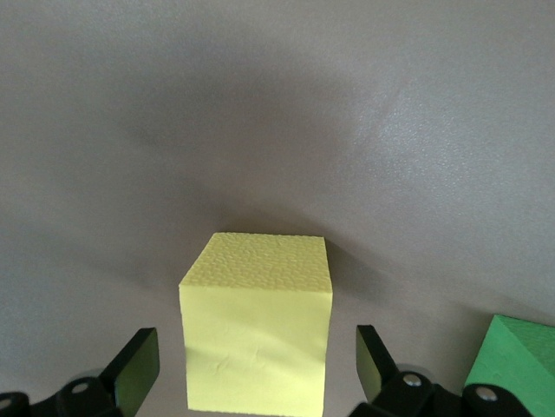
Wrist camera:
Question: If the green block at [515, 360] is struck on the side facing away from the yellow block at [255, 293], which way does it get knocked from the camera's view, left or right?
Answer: left

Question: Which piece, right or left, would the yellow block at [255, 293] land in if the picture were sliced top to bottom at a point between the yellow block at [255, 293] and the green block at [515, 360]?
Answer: left

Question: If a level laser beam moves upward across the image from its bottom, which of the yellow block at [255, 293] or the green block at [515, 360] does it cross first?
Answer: the green block

